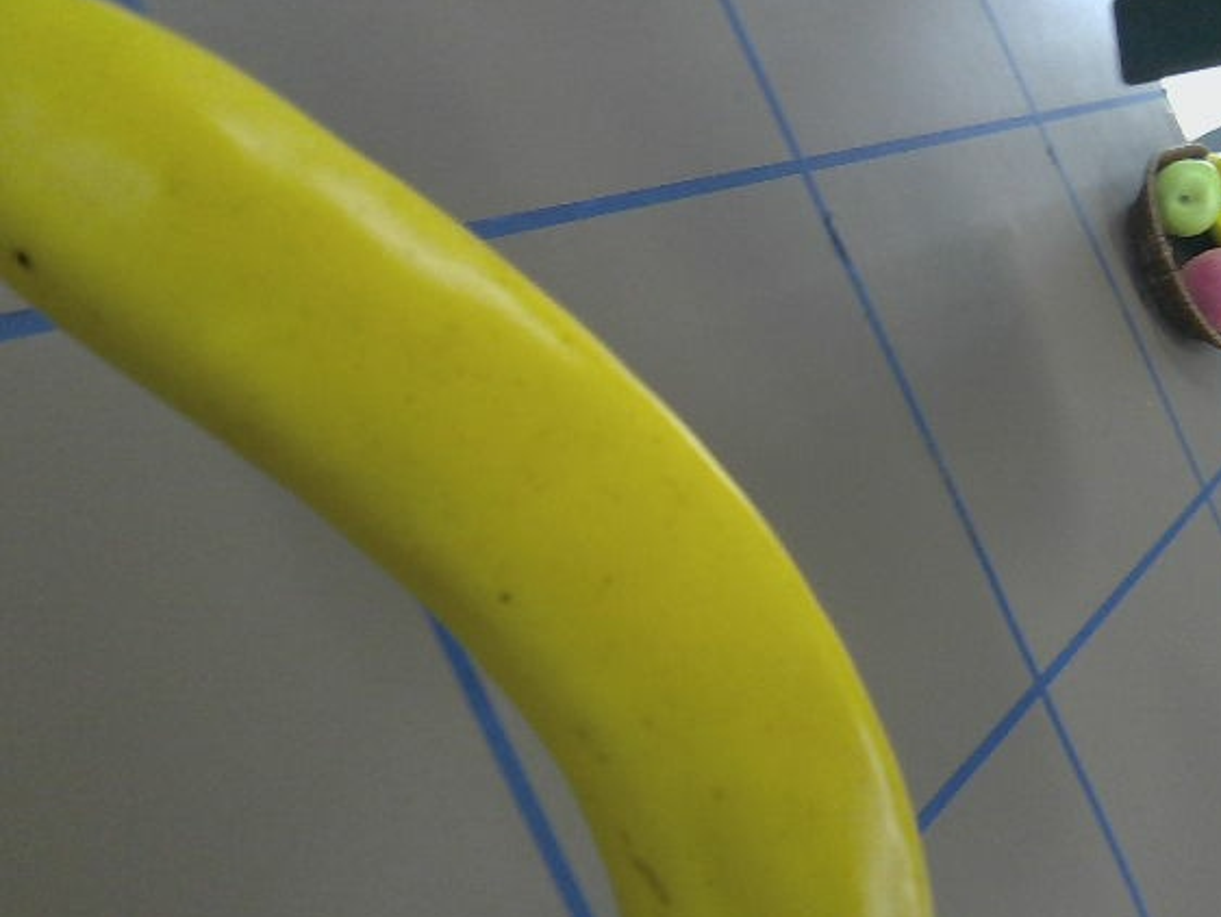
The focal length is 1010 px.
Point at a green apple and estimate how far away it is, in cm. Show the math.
Position in the image: (1189, 194)
Edge pixels: (1190, 159), (1190, 235)
Span in pixels = 235 - 159 = 76 px
Actual span ≈ 7.8 cm
Distance from the camera = focal length · actual span / span in pixels = 1010 · 7.8 / 76 = 103.7 cm
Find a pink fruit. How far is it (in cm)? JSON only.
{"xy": [1219, 281], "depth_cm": 101.0}
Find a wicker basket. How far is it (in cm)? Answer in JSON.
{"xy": [1156, 253], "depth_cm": 101.3}
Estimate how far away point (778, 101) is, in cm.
69.5
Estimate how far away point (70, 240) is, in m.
0.10
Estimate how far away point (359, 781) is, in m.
0.39
